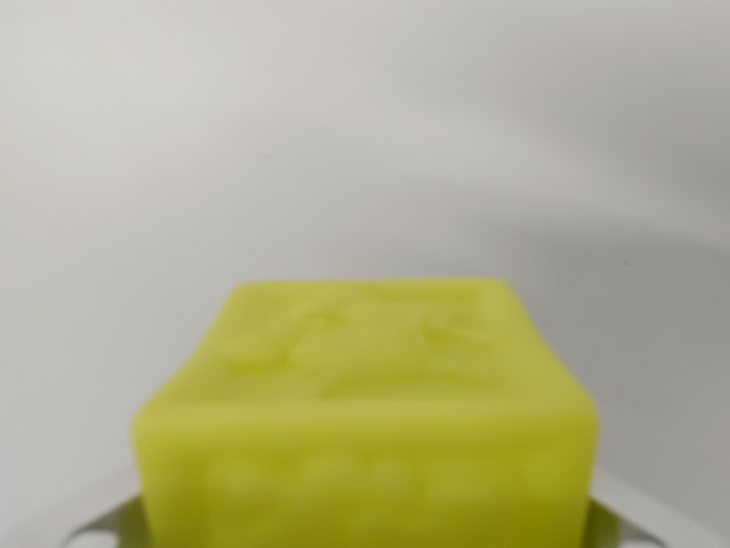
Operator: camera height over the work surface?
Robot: 22.2 cm
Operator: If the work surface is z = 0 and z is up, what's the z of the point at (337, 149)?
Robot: 0.0 cm
